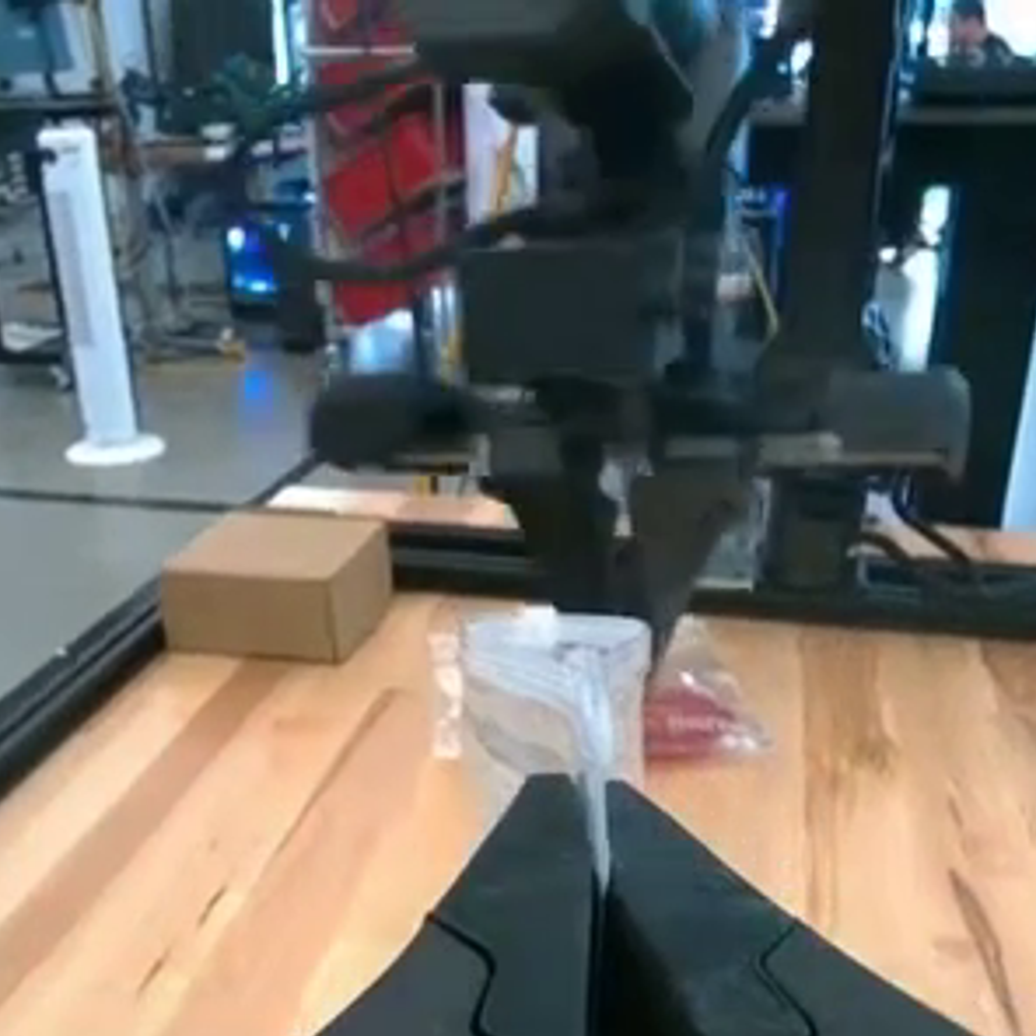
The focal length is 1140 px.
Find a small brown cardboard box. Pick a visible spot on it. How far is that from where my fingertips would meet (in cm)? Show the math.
Where the fingertips would meet: pixel (583, 839), depth ~ 11.0 cm
Small brown cardboard box: pixel (278, 582), depth ~ 63.0 cm
Ahead = object depth - fingertip depth = 63.0 - 11.0 = 52.0 cm
Right of the fingertips ~ -12.1 cm
Down from the fingertips ~ -5.1 cm
Straight-line distance = sqrt(ahead**2 + right**2 + down**2) = sqrt(52.0**2 + (-12.1)**2 + (-5.1)**2) = 53.6 cm
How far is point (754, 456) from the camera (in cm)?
30.7
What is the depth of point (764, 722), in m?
0.573
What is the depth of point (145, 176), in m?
4.559
